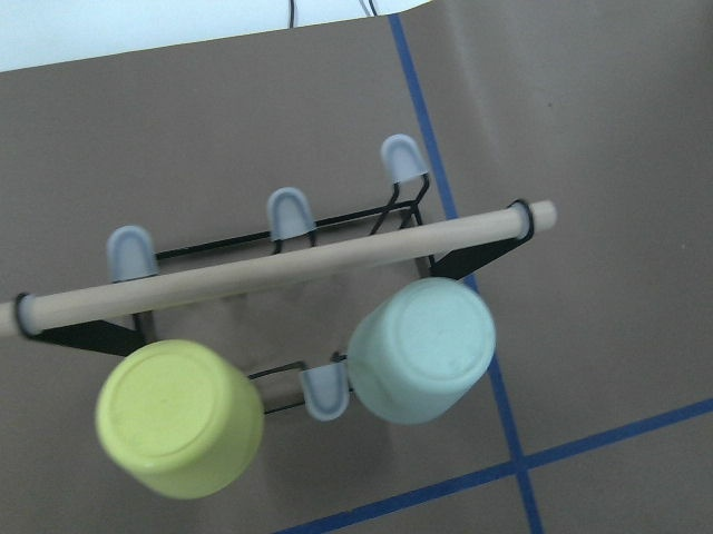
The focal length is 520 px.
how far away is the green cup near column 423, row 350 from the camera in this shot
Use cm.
It's 25.1 cm away.
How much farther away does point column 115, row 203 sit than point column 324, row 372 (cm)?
Just about 16.1 cm.
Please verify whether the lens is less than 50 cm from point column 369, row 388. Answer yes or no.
yes
